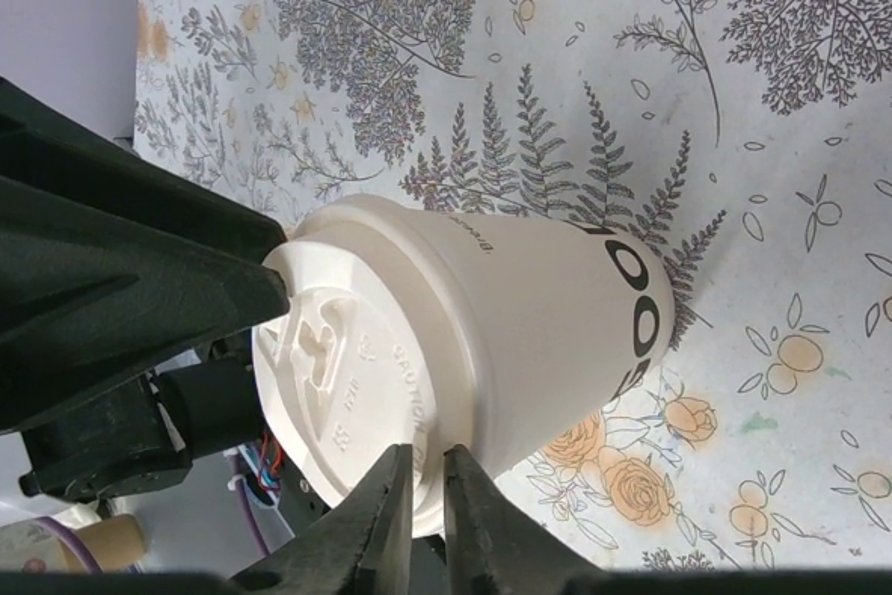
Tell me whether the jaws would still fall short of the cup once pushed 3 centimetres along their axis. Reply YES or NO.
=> NO
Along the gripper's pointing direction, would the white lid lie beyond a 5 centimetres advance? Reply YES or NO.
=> NO
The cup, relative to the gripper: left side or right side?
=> right
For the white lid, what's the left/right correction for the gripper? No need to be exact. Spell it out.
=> left two centimetres
